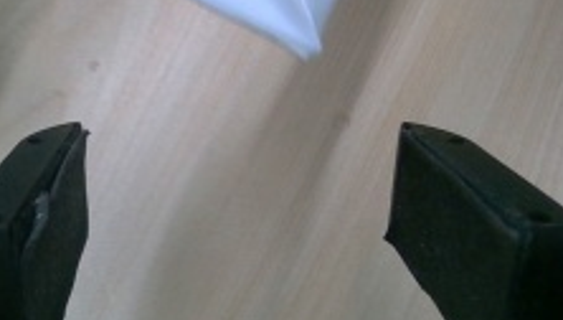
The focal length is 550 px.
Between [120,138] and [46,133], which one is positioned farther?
[120,138]

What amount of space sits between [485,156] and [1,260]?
7.3 cm

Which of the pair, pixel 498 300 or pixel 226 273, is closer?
pixel 498 300

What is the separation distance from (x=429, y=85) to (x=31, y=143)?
14.6cm

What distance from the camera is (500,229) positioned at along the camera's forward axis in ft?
0.251

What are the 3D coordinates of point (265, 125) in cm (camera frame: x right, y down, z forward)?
(-0.6, -1.2, 18.6)

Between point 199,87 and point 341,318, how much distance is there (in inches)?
3.41

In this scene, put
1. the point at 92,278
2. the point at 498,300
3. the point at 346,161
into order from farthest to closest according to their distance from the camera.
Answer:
the point at 346,161, the point at 92,278, the point at 498,300

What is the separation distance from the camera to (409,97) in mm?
196

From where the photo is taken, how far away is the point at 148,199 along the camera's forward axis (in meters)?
0.175

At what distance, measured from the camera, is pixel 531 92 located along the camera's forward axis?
0.204 meters

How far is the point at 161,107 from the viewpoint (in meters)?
0.181

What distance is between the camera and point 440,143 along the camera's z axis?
0.096 m

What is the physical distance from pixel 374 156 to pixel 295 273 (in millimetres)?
47

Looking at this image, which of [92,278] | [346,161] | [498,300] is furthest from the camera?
[346,161]

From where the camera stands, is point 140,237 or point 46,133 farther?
point 140,237

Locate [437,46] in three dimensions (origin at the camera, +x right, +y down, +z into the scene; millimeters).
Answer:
(53, -40, 201)

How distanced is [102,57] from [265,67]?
56 millimetres

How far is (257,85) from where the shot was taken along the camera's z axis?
7.38 inches

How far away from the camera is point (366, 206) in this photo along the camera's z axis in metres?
0.187

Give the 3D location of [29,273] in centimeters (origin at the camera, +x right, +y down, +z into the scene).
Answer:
(-3.3, 1.5, 6.8)

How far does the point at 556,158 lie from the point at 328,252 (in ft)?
0.275

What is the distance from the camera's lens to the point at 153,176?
0.176 meters
